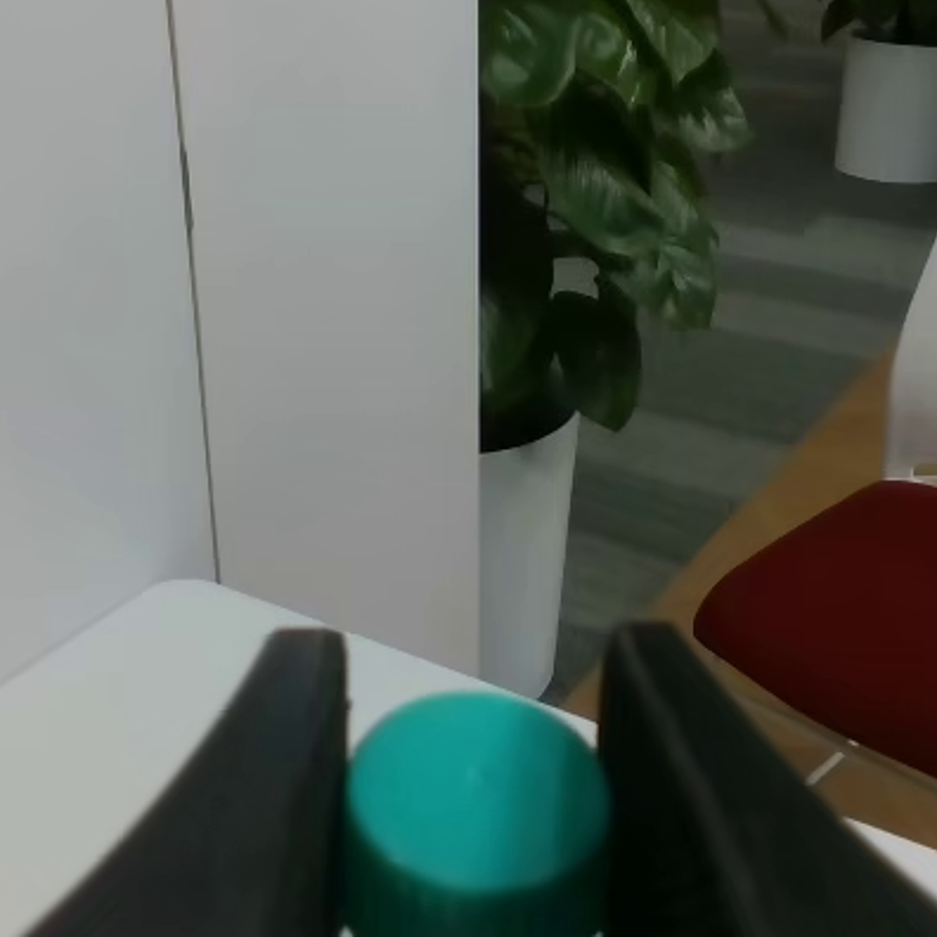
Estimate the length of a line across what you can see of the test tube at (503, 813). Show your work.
True size ~ 2.0 cm
Edge pixels: (346, 813), (609, 813)
Size in the image = 609 - 346 = 263 px
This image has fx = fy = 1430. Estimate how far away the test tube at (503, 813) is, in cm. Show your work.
Depth = focal length * true size / size in the image = 1430 * 2.0 / 263 = 10.9 cm
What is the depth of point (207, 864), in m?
0.085
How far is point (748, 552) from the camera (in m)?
2.333
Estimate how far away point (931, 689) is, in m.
1.189
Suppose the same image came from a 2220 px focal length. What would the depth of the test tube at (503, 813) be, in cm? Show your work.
Depth = focal length * true size / size in the image = 2220 * 2.0 / 263 = 16.9 cm
